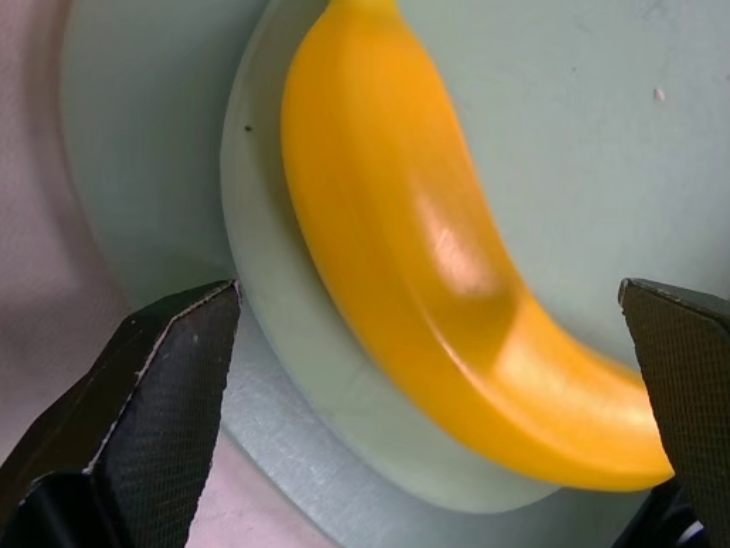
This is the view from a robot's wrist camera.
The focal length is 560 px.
**What's the difference between how far point <515, 150> is and how far point <112, 298> is from the camera? Use cm.**
4.2 centimetres

**What's the difference between how far point <367, 445> is and how far the banana at <424, 261> is from the camera? Use cm.**
2.8 centimetres

**What's the depth of point <34, 347> in this frame? Use cm.**
9.9 centimetres

**In this picture, how far from the camera is point <194, 227>? Use cm.**
10.6 centimetres

